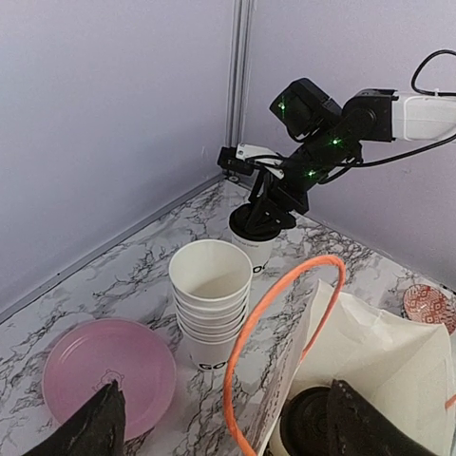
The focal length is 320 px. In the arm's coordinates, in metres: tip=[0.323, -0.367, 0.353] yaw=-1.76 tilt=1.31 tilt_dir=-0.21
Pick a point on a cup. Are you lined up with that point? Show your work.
Cup: pixel (209, 270)
Going straight down, the gripper lands: below the picture
Error right in the picture: about -0.005 m
Error up in the picture: about 0.229 m
Picture right, in the arm's axes = (cos(yaw), sin(yaw)) = (cos(-1.76), sin(-1.76)) = (-0.188, -0.982)
Picture up, in the arm's axes = (-sin(yaw), cos(yaw)) = (0.982, -0.188)
Move = error right * picture right + error up * picture up = -0.005 * (-0.188, -0.982) + 0.229 * (0.982, -0.188) = (0.226, -0.038) m
Goal = tip + move = (0.323, -0.367) + (0.226, -0.038) = (0.549, -0.405) m
Distance to move = sqrt(0.226^2 + (-0.038)^2) = 0.229 m
Lined up (within 0.02 m)? 0.229 >= 0.02, so no
